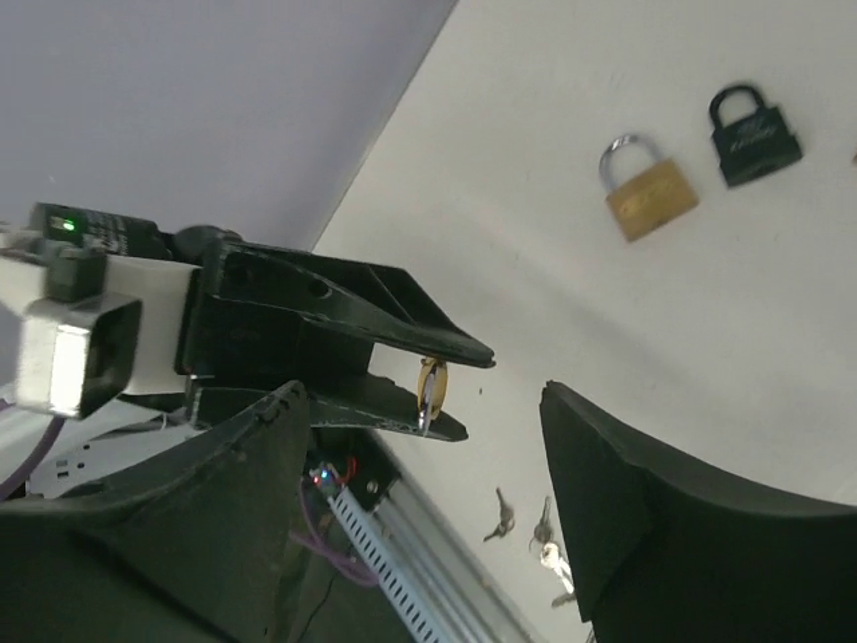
From the hand's current position, the small key near [506, 516] is to the right.
For alignment with the padlock near [757, 146], the direction of travel is right.
The image puts the small key near [506, 516] at a depth of 530 mm.
